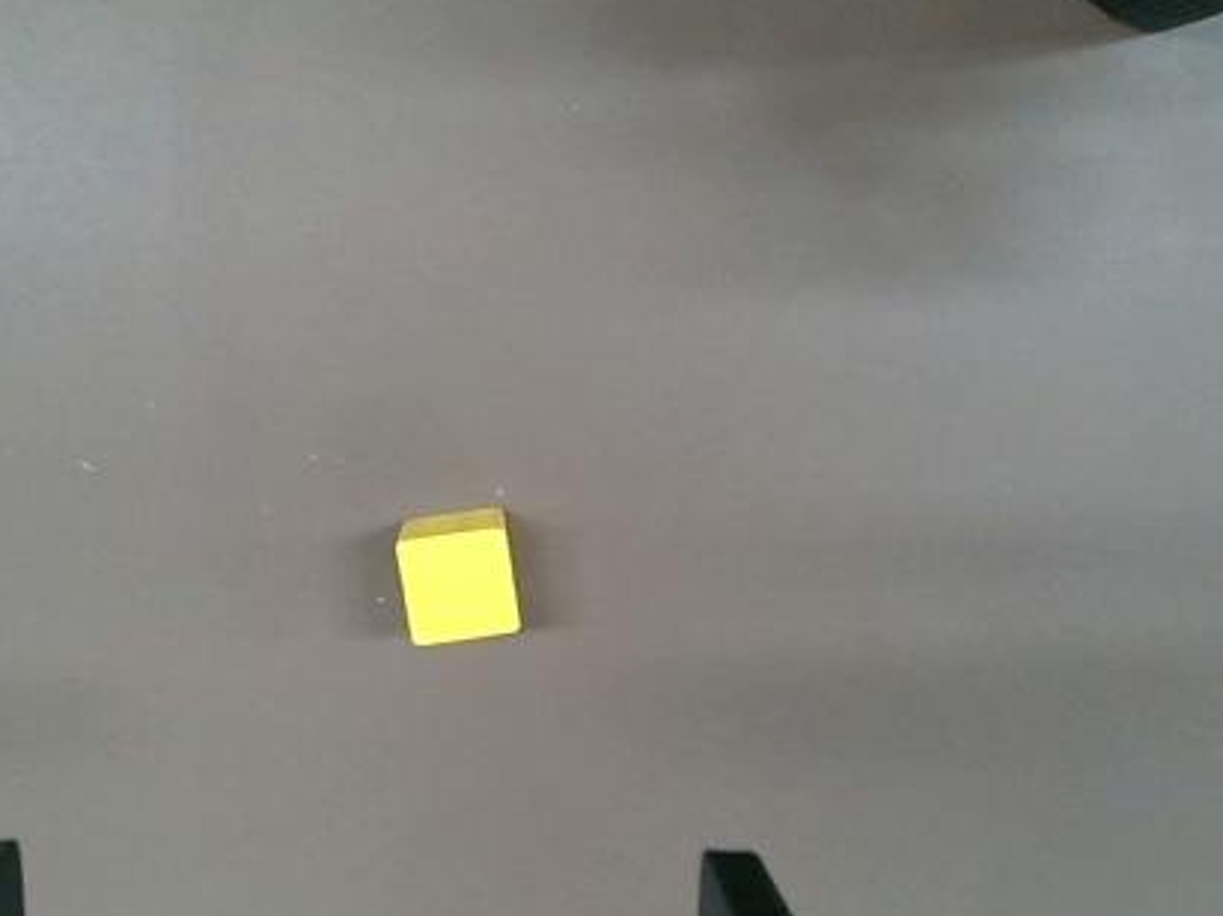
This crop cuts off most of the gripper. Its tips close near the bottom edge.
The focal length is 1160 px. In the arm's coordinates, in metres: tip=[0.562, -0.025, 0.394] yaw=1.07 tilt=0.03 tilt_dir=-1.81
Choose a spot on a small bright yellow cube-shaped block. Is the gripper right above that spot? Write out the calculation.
Small bright yellow cube-shaped block: at (456, 557)
Spot straight below the gripper: (442, 482)
Offset right in the image ≈ 0.008 m
Offset up in the image ≈ -0.027 m
Image right, in the arm's axes = (cos(yaw), sin(yaw)) = (cos(1.07), sin(1.07)) = (0.480, 0.877)
Image up, in the arm's axes = (-sin(yaw), cos(yaw)) = (-0.877, 0.480)
Move = offset right × image right + offset up × image up = 0.008 × (0.480, 0.877) + (-0.027) × (-0.877, 0.480) = (0.028, -0.006) m
New position = tip + move = (0.562, -0.025) + (0.028, -0.006) = (0.590, -0.031) m
Distance to move = √(0.028² + (-0.006)²) = 0.029 m
Lined up (within 0.02 m)? 0.029 ≥ 0.02, so no
